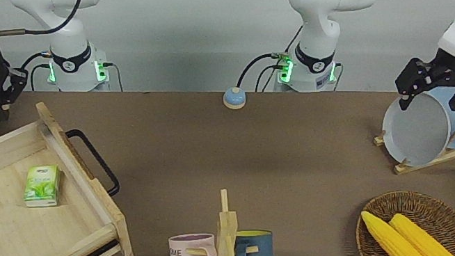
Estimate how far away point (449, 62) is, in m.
0.657
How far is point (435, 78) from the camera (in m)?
0.698
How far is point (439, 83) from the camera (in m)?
0.700
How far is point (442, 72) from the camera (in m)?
0.688
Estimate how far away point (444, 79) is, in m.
0.689
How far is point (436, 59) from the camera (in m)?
0.681
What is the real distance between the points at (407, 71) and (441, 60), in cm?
5.2
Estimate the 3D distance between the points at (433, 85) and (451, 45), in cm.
12.6
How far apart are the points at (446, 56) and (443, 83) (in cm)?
5.5
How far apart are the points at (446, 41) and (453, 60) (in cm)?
7.6
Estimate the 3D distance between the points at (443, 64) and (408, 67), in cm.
5.1
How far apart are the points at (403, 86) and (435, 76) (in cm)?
5.0
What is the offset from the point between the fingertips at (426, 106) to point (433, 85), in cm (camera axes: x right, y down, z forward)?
-2.6, -2.4, -7.0
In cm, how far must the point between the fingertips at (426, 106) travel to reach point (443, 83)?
8.3
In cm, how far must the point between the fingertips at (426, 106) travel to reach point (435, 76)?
9.1
